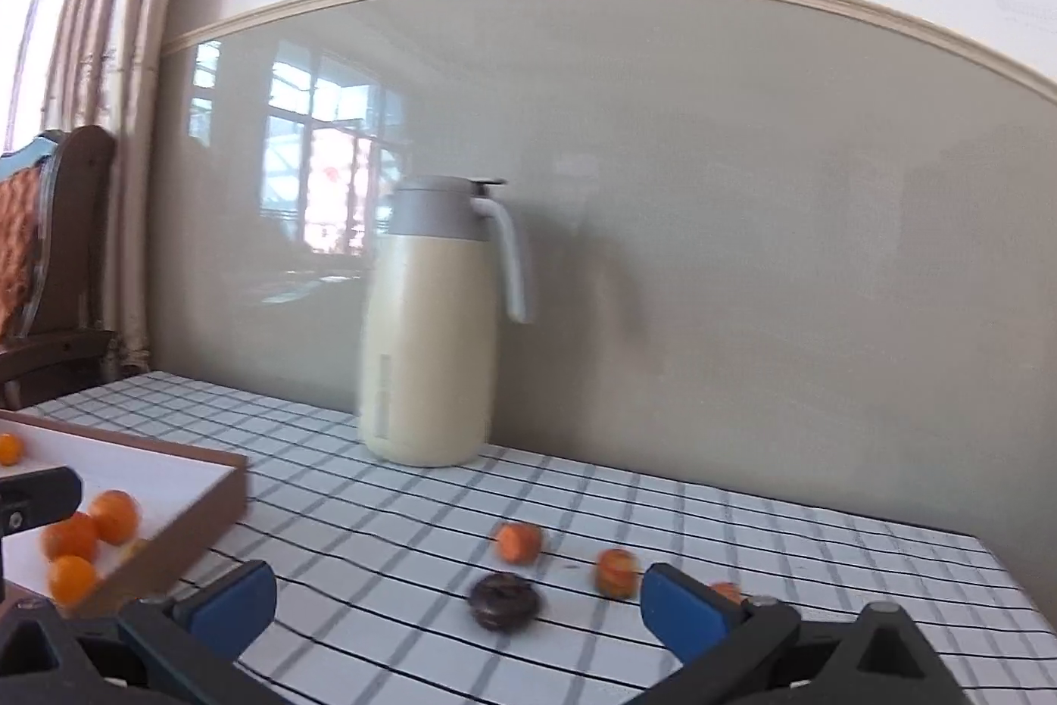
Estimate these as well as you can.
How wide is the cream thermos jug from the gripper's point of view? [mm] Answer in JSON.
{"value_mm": 130}
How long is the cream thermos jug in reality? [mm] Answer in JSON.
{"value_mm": 271}
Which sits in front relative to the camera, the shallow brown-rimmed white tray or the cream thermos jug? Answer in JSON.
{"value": "shallow brown-rimmed white tray"}
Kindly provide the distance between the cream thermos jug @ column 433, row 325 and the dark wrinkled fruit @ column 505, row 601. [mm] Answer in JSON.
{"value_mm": 275}
